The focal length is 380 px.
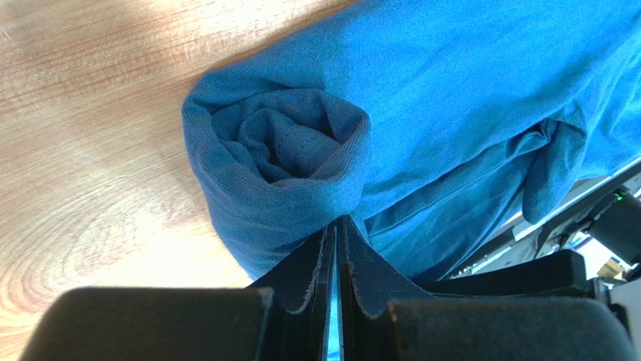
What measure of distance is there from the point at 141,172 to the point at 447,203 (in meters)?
0.16

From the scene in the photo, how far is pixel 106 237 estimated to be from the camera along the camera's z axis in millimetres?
128

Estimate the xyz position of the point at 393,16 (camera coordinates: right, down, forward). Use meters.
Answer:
(0.023, -0.052, 0.118)

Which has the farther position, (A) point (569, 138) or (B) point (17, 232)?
(A) point (569, 138)

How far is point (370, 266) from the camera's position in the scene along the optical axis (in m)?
0.09

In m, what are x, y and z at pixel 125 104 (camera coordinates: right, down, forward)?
(-0.052, -0.020, 0.103)

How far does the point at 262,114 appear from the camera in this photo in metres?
0.12

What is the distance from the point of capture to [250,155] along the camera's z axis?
0.12m

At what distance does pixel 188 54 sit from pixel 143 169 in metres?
0.04

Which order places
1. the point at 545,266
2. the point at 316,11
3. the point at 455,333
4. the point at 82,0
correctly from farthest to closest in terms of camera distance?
the point at 545,266, the point at 316,11, the point at 82,0, the point at 455,333

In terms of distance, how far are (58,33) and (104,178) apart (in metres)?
0.04

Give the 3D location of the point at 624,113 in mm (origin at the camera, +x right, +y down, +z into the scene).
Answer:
(205, -45, 242)

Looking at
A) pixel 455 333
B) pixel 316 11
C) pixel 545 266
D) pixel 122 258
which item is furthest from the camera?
pixel 545 266

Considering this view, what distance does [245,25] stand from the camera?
10.5 centimetres

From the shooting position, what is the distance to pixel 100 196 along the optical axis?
0.385 ft

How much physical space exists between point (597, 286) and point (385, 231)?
0.347 feet

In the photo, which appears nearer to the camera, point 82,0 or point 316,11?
point 82,0

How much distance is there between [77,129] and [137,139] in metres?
0.01

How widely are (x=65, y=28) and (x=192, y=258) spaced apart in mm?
95

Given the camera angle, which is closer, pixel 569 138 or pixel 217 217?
pixel 217 217

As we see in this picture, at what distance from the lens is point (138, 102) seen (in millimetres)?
104

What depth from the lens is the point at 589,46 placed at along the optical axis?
0.18m

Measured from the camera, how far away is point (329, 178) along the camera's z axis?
0.12m
